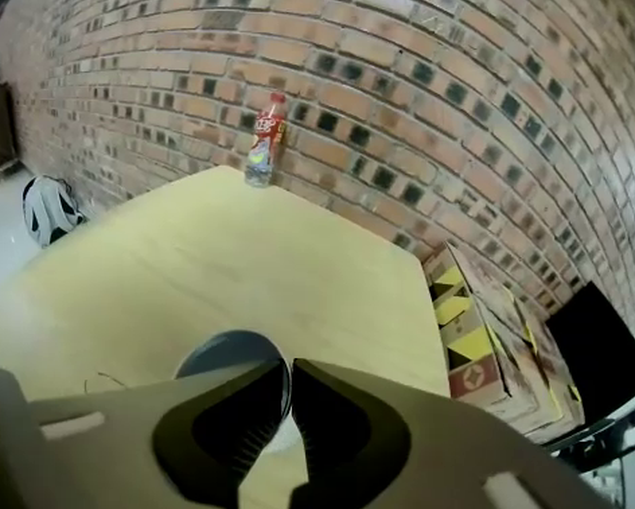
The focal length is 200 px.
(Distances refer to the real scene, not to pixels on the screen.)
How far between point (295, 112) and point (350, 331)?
0.44 m

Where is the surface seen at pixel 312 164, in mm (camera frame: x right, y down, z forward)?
(-8, -207, 449)

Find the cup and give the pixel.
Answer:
(221, 350)

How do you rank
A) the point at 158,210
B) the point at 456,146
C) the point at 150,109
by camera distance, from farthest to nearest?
the point at 150,109 > the point at 456,146 > the point at 158,210

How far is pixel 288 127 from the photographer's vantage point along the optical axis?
412 millimetres

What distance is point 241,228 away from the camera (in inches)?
12.29

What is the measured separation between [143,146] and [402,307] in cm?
86.4

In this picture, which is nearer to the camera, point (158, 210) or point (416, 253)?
point (158, 210)

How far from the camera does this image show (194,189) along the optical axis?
0.34m

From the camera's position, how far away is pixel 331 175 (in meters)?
0.46

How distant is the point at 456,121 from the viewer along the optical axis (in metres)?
0.33

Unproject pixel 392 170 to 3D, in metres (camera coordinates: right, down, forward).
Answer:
(0.164, -0.182, 0.419)

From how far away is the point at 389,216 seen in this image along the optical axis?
47.6 centimetres

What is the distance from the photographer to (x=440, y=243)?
475 millimetres

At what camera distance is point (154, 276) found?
7.28 inches

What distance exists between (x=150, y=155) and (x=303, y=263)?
25.96 inches

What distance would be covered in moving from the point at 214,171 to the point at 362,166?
0.34 meters

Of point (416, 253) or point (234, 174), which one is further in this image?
point (416, 253)
